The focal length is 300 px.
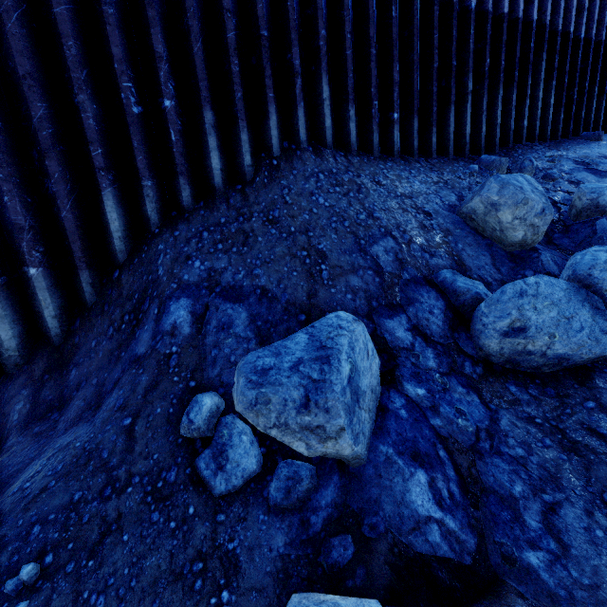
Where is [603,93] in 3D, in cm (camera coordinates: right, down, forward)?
(834, -583, 843)

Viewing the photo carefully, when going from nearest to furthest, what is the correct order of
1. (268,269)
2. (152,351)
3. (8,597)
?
(8,597)
(152,351)
(268,269)

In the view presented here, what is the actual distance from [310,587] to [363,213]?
412 centimetres

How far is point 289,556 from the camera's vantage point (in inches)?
79.7

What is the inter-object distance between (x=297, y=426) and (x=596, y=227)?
5413mm

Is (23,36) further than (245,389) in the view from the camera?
Yes

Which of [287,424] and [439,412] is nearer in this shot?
[287,424]

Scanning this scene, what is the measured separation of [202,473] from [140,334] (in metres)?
1.97

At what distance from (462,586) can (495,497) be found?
0.66m

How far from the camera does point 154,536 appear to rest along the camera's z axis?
2223 mm

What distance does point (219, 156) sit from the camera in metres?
4.58

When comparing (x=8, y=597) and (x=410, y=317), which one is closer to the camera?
(x=8, y=597)

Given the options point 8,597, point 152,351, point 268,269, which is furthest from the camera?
point 268,269

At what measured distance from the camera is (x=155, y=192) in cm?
432

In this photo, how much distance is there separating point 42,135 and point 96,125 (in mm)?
601

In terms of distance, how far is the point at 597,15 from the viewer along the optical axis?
7.63m

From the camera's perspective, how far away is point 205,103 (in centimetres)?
434

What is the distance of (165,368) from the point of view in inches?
127

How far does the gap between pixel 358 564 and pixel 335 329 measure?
1560mm

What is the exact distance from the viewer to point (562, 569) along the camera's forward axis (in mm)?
1869

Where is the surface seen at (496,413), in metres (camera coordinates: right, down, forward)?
(1.79, 1.02, 2.82)

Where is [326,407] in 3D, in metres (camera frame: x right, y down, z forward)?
(0.16, 0.70, 2.06)

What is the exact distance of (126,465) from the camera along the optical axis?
2.61 meters
